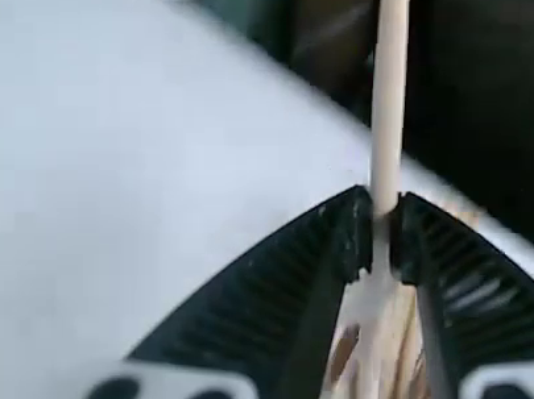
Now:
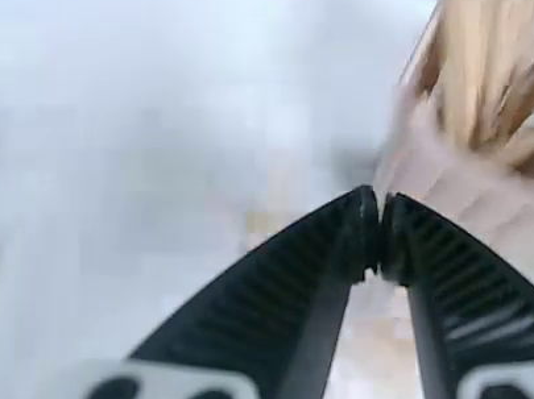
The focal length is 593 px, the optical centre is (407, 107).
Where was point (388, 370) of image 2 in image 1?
out of view
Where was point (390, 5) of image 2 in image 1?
hidden
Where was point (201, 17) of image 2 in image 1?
[135, 248]
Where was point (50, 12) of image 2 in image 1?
out of view
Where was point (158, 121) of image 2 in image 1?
[72, 358]
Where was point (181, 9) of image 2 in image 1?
[116, 239]
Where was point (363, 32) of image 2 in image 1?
hidden
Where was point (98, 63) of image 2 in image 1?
[21, 292]
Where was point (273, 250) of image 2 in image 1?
on the gripper
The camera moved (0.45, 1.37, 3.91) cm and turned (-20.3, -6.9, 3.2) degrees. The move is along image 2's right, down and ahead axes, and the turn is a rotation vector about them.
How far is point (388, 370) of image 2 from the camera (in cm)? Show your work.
Same point in image 1: out of view, so can't triangulate
Depth by eye ≈ 30.7 cm
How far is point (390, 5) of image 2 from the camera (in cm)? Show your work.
Same point in image 1: hidden, so can't triangulate
Depth by eye ≈ 42.4 cm
